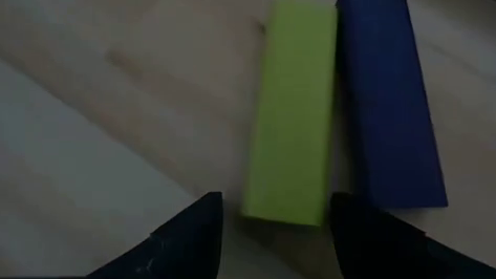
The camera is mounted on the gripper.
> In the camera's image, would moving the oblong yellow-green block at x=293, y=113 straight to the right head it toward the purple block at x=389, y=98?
Yes.
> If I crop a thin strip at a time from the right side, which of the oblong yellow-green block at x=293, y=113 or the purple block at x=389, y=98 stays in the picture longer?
The oblong yellow-green block.
